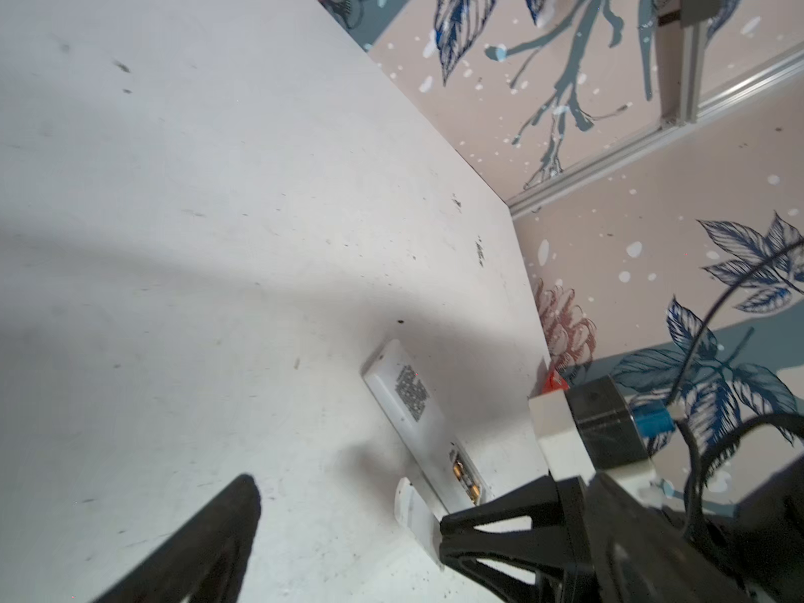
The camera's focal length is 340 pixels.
gripper translation to the little white lid at (412, 514): Left: 0 cm, down: 12 cm and forward: 7 cm
distance from camera to the batteries at (465, 479): 31 cm
the remote control at (405, 403) ahead of fingertips along the gripper's axis: 15 cm
side offset from the jaws to the batteries at (465, 479): Right: 4 cm
fingertip-to-remote control at (405, 403) lateral offset: Left: 1 cm
